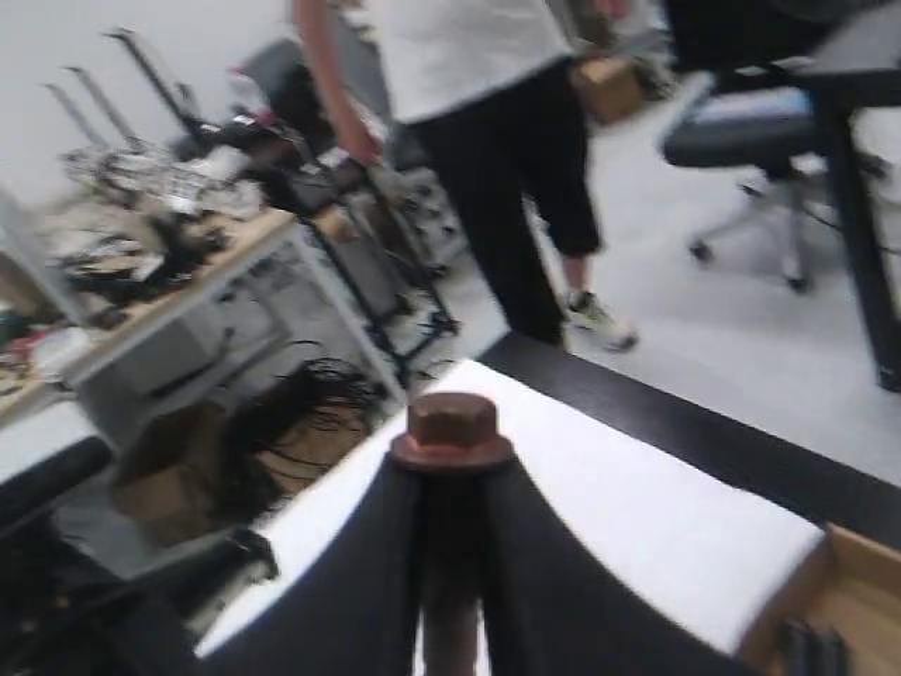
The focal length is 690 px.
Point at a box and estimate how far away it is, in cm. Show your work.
Position in the image: (606, 83)
Opposite edges: (595, 59), (624, 117)
Span in the image = √((624 - 595)² + (117 - 59)²) = 65 px
Real span ≈ 29.0 cm
Depth = focal length × real span / span in the image = 690 × 29.0 / 65 = 307.8 cm
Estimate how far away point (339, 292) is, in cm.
204.0
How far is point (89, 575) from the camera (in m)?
0.274
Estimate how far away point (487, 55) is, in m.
1.364
